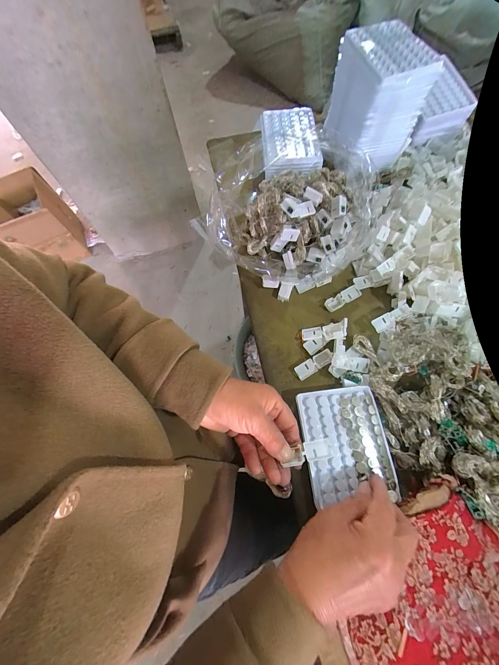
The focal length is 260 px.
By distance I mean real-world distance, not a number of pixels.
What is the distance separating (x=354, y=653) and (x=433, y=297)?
393 mm

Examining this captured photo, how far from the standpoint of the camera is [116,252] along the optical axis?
120.6 cm

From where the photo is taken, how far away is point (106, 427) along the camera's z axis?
8.03 inches

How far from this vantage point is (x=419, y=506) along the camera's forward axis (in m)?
0.269

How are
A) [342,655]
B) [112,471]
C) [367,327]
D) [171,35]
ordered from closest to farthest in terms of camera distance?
1. [112,471]
2. [342,655]
3. [367,327]
4. [171,35]

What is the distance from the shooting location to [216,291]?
1214mm

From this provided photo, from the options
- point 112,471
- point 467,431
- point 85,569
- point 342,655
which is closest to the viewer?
point 85,569

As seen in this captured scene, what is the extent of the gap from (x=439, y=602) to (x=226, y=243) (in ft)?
1.501

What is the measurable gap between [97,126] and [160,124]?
17.6 cm

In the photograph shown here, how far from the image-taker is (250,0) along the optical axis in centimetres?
114.5

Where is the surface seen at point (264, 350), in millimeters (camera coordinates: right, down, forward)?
(22, 25, 379)

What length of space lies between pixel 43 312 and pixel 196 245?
45.92 inches

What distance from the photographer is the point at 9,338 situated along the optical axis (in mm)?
166

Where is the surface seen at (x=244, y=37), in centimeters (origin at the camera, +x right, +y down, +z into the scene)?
(-2.7, -147.6, 132.3)

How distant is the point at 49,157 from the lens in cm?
79.4

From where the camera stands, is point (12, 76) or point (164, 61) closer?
point (12, 76)

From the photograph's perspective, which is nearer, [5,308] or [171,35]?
[5,308]

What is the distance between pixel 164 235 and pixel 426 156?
1.007 meters

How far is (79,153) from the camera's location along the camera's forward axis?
2.717 feet

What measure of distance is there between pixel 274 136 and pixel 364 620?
703mm

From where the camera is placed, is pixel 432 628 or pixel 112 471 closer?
pixel 112 471

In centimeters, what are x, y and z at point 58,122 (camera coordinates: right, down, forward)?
(-52.3, -57.7, 72.5)

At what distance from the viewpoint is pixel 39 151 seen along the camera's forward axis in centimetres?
77.2
